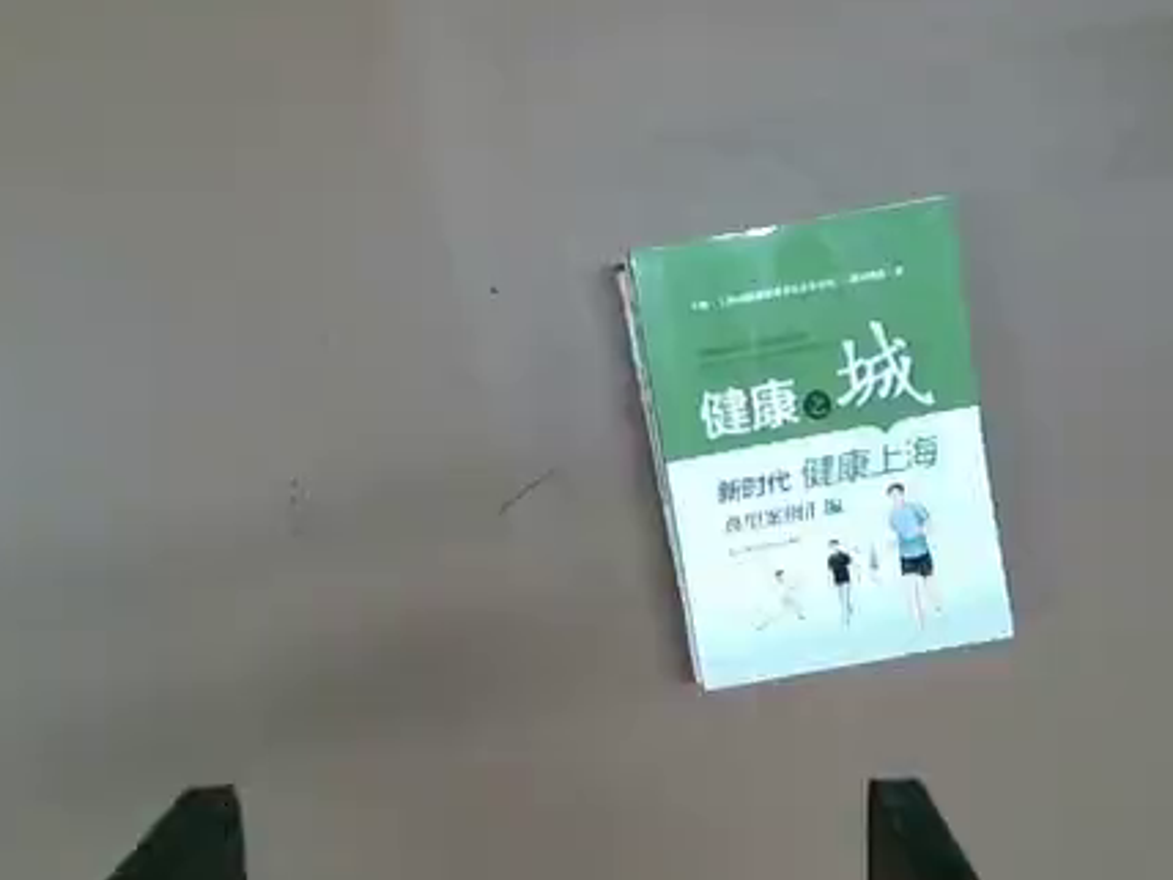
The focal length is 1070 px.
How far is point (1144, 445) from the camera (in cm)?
61.9
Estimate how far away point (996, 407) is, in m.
0.61
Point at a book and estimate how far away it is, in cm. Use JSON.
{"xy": [798, 349], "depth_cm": 56.3}
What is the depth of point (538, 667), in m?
0.61
